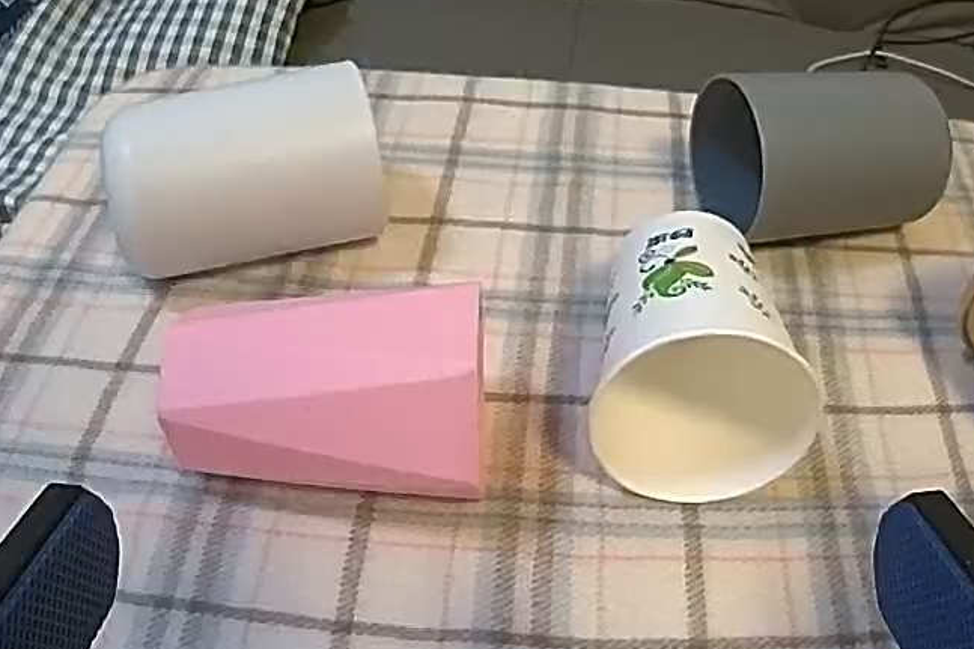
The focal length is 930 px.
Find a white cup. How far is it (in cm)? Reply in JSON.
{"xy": [244, 169], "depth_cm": 32.6}
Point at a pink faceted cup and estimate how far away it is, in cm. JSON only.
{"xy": [330, 390], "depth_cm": 25.3}
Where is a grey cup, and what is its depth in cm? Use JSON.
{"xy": [827, 154], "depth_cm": 34.9}
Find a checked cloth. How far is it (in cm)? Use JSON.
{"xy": [136, 15], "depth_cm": 81.0}
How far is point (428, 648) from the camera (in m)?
0.247
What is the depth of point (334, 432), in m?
0.254
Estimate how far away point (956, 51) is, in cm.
94.2
